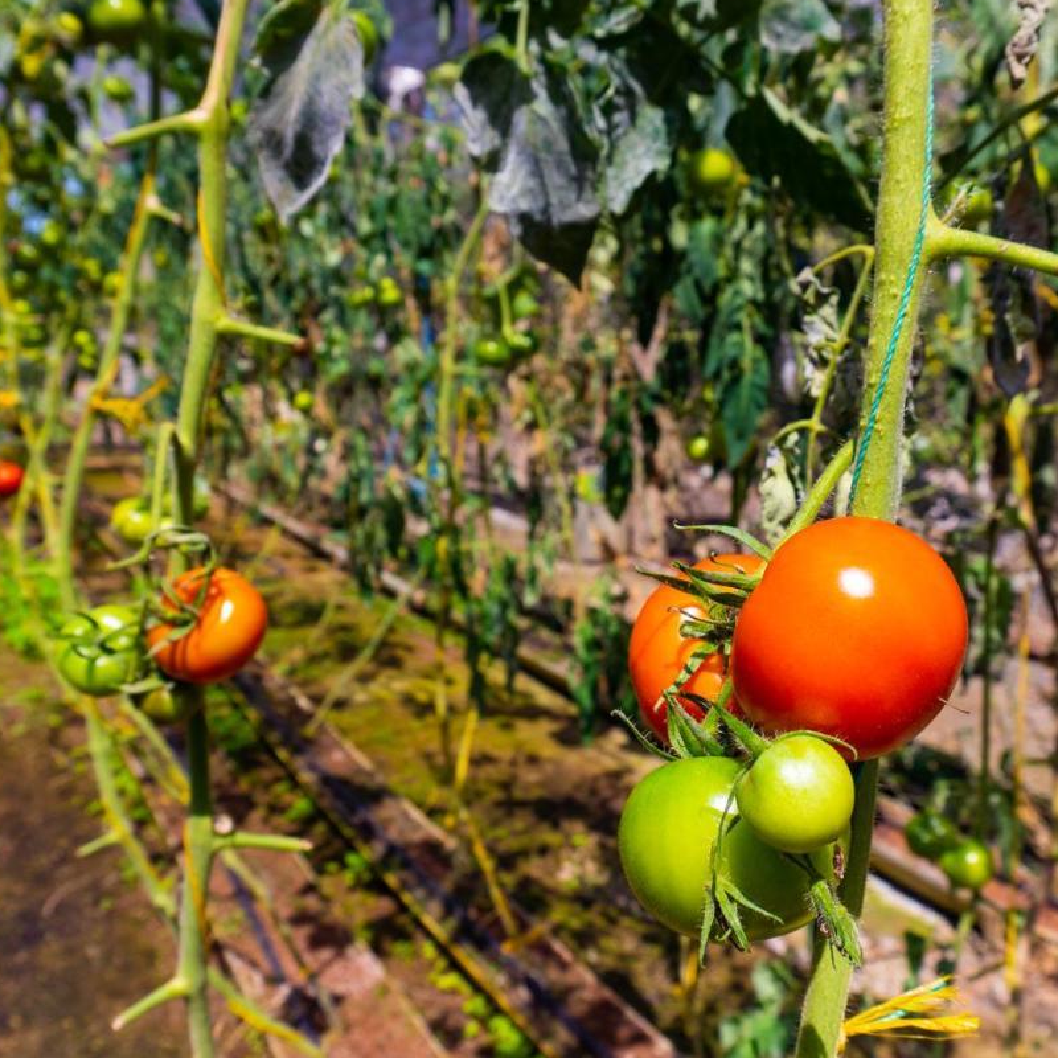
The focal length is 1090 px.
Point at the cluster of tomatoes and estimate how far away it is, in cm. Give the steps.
Location: (799, 712)
Edges: (671, 925), (888, 523)
Size in pixels = √((888 - 671)² + (925 - 523)²) = 457 px
Physical size ≈ 14.4 cm
Distance = focal length · physical size / size in pixels = 1090 · 14.4 / 457 = 34.3 cm
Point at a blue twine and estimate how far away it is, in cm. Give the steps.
Location: (899, 302)
Edges: (849, 512), (930, 61)
Size in pixels = √((930 - 849)² + (512 - 61)²) = 458 px
Physical size ≈ 14.4 cm
Distance = focal length · physical size / size in pixels = 1090 · 14.4 / 458 = 34.3 cm
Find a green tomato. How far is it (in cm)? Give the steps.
Location: (689, 844)
Edges: (630, 795), (804, 923)
Size in pixels = √((804 - 630)² + (923 - 795)²) = 216 px
Physical size ≈ 7.1 cm
Distance = focal length · physical size / size in pixels = 1090 · 7.1 / 216 = 35.8 cm
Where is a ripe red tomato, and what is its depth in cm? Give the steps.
Location: (851, 635)
Edges: (743, 712), (948, 566)
Size in pixels = √((948 - 743)² + (712 - 566)²) = 252 px
Physical size ≈ 7.8 cm
Distance = focal length · physical size / size in pixels = 1090 · 7.8 / 252 = 33.7 cm
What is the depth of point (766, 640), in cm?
34.0
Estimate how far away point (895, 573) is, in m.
0.336
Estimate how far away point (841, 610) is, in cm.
32.6
